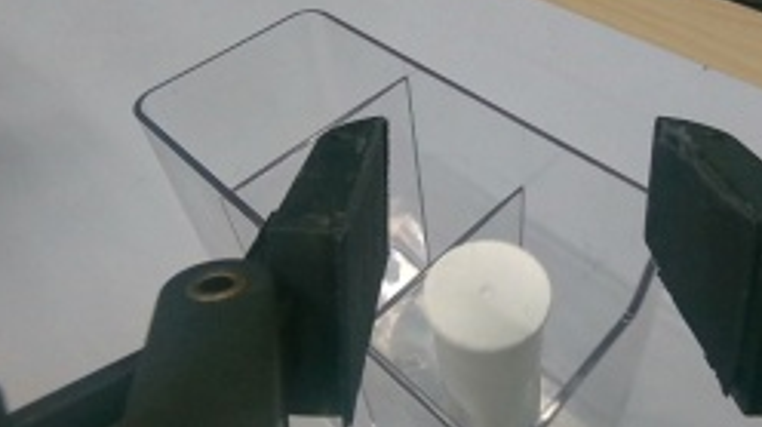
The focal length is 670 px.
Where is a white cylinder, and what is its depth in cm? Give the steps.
Location: (487, 321)
Opposite edges: (433, 336), (543, 348)
Apparent span = sqrt((543 - 433)**2 + (348 - 336)**2) = 111 px
Real span ~ 2.2 cm
Distance = focal length * real span / apparent span = 670 * 2.2 / 111 = 13.3 cm
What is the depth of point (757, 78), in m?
0.355
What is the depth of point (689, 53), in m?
0.375
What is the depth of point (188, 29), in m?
0.381
